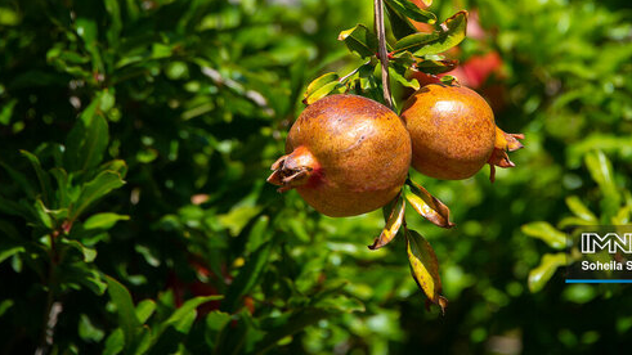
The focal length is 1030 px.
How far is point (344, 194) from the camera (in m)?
0.612
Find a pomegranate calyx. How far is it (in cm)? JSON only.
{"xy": [292, 170], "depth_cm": 61.9}
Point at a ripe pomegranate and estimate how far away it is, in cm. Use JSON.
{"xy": [345, 156], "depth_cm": 60.4}
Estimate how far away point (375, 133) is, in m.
0.609
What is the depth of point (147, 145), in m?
0.896
